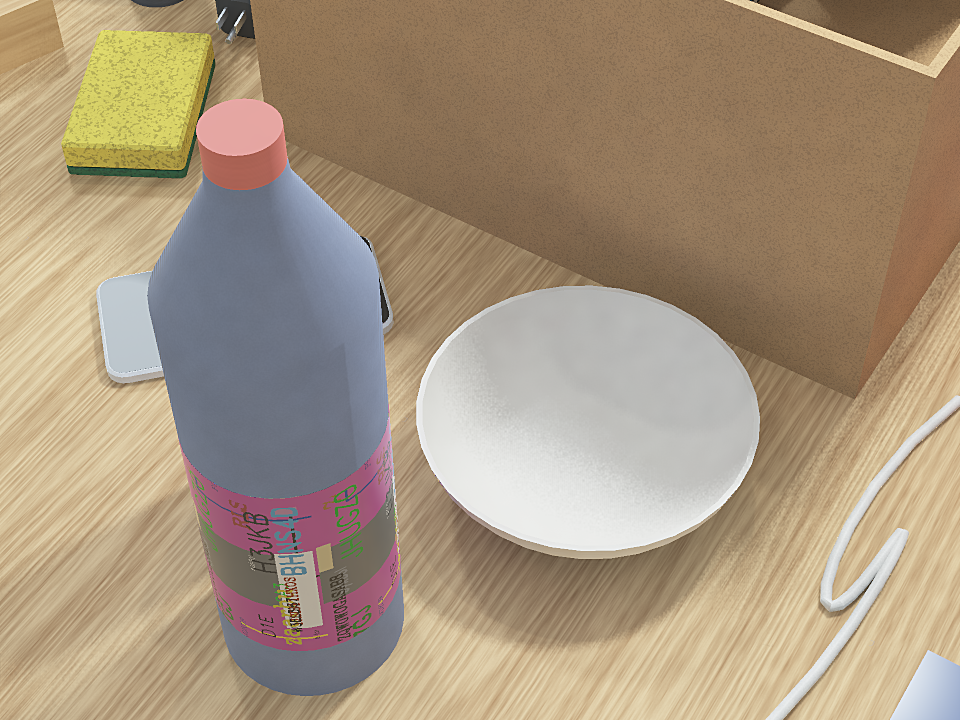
[request] How far away from the viewer does the bowl @ (587, 421) sit?
[reply] That's 885 mm.
[request] What's the distance from my viewpoint to the charger @ (235, 19)?
[reply] 1096 mm, roughly.
[request] Which sits in front relative to the camera, the bottle @ (281, 411) or the spot at pixel (567, 54)?
[reply] I'd say the bottle @ (281, 411).
[request] How far is the spot at pixel (722, 202) from me, looking through this camera?
[reply] Estimated at 858 mm.
[request] Of the two, the spot at pixel (886, 665) and the spot at pixel (242, 36), which one is farther back?
[reply] The spot at pixel (242, 36) is the more distant one.
[request] What's the z-distance of the spot at pixel (117, 164) from the camera?
[reply] Roughly 1011 mm from the viewpoint.
